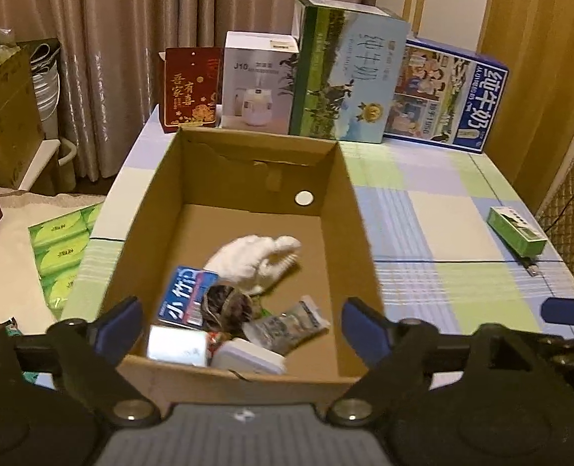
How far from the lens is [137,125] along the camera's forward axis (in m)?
1.648

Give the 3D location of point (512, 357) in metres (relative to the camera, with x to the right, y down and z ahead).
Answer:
(0.059, 0.032, 0.080)

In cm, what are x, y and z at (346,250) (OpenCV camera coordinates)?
(6.5, 1.9, 40.5)

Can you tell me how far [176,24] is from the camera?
1320 millimetres

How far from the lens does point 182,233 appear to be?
49.4cm

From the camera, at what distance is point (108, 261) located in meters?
0.441

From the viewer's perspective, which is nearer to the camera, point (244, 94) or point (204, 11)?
point (244, 94)

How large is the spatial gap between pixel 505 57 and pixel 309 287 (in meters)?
0.793

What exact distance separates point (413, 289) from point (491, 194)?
1.202ft

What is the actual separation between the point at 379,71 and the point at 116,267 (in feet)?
1.970

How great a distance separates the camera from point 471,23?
75.5 centimetres

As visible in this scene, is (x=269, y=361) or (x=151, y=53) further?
(x=151, y=53)

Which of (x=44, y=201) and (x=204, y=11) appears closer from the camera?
(x=44, y=201)

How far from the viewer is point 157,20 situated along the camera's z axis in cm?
132.7

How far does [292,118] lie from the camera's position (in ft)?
2.329

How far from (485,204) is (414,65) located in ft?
1.035

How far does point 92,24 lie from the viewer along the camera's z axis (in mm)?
1243

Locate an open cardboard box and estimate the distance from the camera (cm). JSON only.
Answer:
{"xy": [349, 215], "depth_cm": 40.4}
